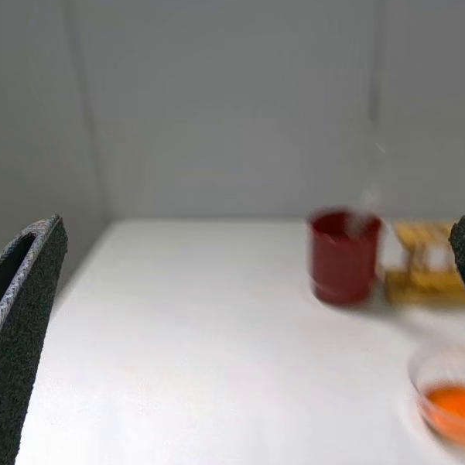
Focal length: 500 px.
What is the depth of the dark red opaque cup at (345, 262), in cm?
57.9
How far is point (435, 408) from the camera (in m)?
0.400
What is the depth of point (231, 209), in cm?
77.9
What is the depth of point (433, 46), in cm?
61.7
